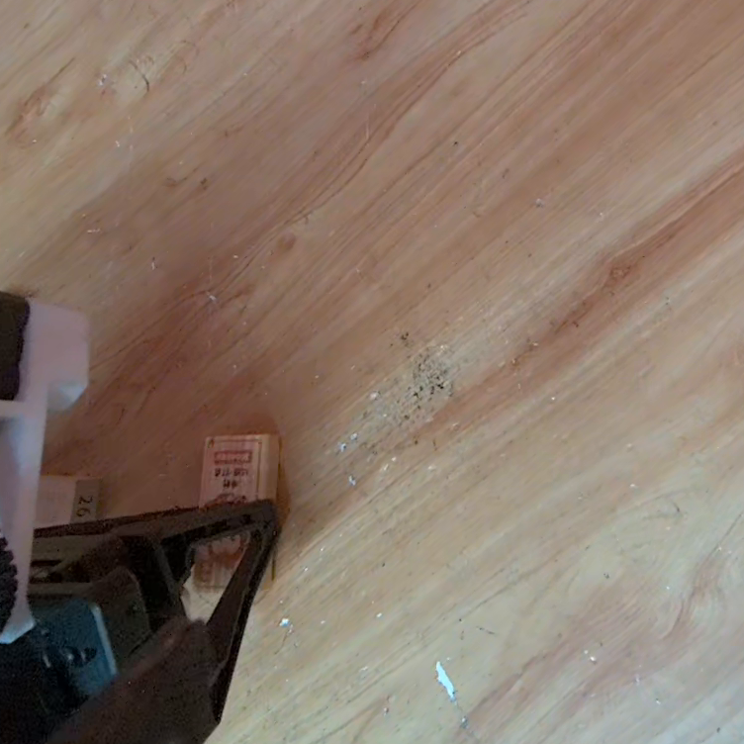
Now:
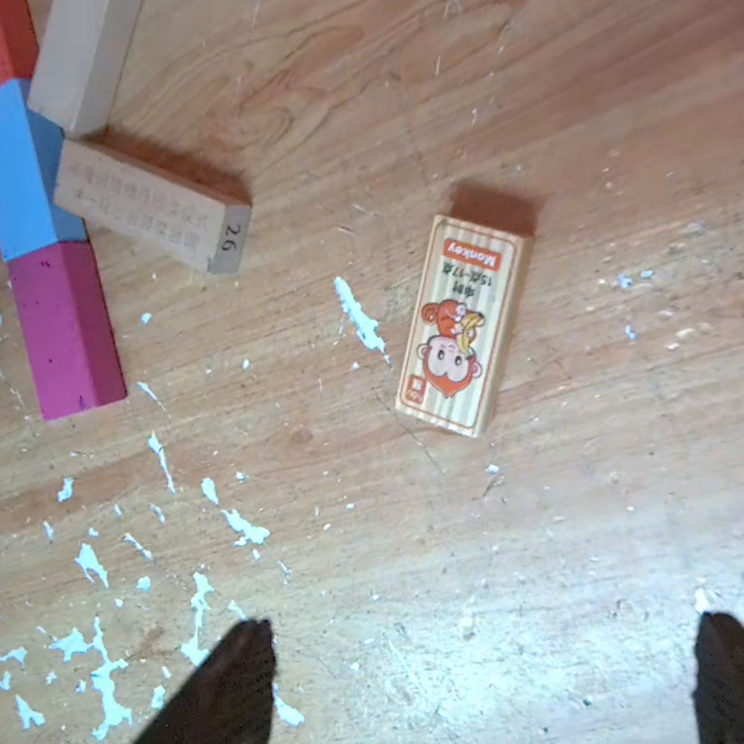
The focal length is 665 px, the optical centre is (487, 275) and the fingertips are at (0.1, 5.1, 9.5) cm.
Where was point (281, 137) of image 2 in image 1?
[117, 423]
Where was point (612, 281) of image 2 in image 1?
[334, 449]
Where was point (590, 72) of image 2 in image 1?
[296, 321]
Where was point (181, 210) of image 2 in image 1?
[47, 495]
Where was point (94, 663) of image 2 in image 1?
out of view
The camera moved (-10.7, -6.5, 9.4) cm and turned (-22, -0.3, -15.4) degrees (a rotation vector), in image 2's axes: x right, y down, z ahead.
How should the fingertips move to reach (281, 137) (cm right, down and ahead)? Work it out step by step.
Same point in image 1: (117, 423)
Lens distortion: small
Without the rotation = (117, 423) rotated by (22, 0.3, 15.4) degrees = (123, 62)
Shift in x = 123 - 281 = -158 px
Pixels from centre = 123 - 487 = -364 px
Depth = (focal length * move right - pixels from centre * move ahead) / shift = (665 * (-10.7) - (-364) * 9.4) / (-158) = (-7115.5 - (-3421.6)) / (-158) = -3693.9 / (-158) = 23.4 cm
Right of the camera ≈ -7.2 cm
Down from the camera ≈ -4.5 cm
From the fingertips = (right, down, depth) - fingertips = (-7.2, -4.5, 23.4) - (0.1, 5.1, 9.5) = (-7.3, -9.6, 13.9) cm
If I closed now, would that point be between the fingertips? no
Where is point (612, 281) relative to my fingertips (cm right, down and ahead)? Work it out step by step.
Same point in image 1: (334, 449)
Lens distortion: small
Without the rotation = (334, 449) rotated by (22, 0.3, 15.4) degrees = (334, 147)
Shift in x = 334 - 612 = -278 px
Pixels from centre = 334 - 487 = -153 px
Depth = (focal length * move right - pixels from centre * move ahead) / shift = (665 * (-10.7) - (-153) * 9.4) / (-278) = (-7115.5 - (-1438.2)) / (-278) = -5677.3 / (-278) = 20.4 cm
Right of the camera = (x - centre x) * depth / focal length = (612 - 487) * 20.4 / 665 = 3.8 cm
Down from the camera = (y - centre y) * depth / focal length = (281 - 275) * 20.4 / 665 = 0.2 cm
From the fingertips = (right, down, depth) - fingertips = (3.8, 0.2, 20.4) - (0.1, 5.1, 9.5) = (3.7, -4.9, 10.9) cm
If I closed now, would that point be between the fingertips? no
